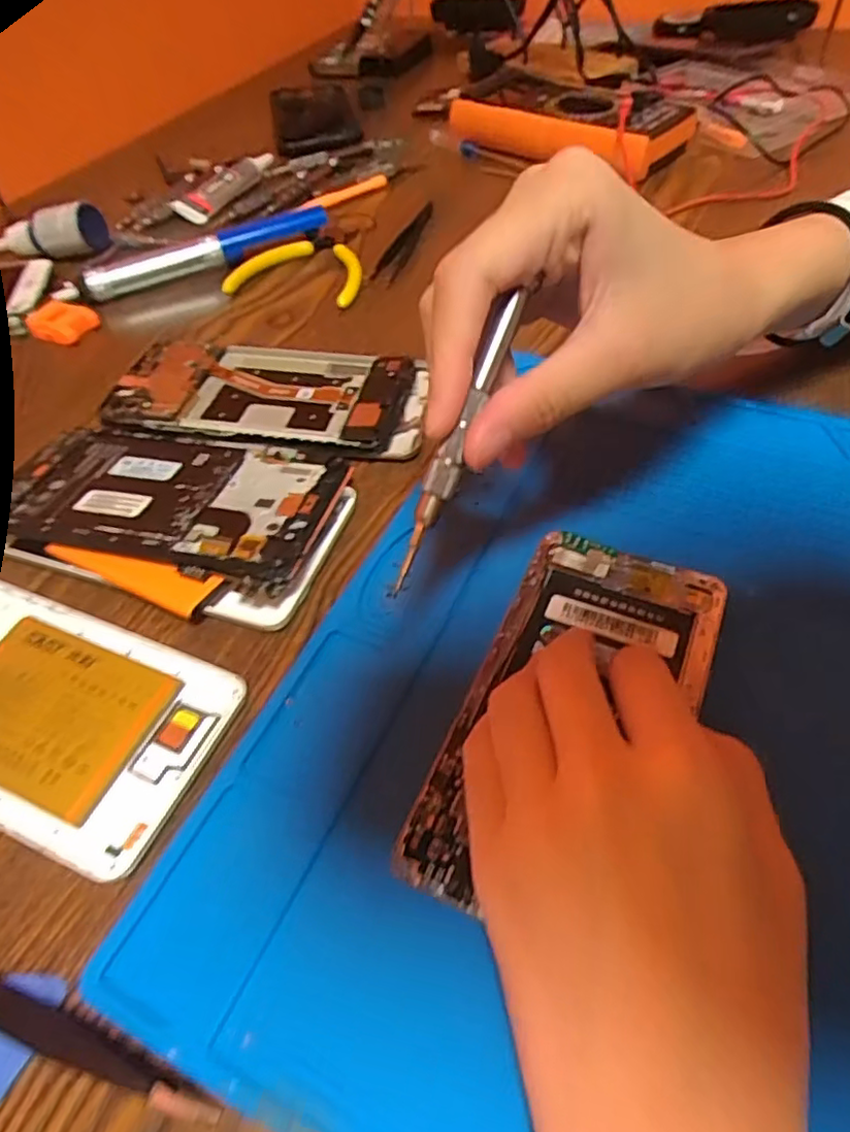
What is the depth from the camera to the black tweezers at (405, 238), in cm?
43.8
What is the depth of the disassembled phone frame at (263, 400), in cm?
33.0
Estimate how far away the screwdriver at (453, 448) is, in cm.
19.2
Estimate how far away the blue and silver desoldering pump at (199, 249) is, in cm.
42.7
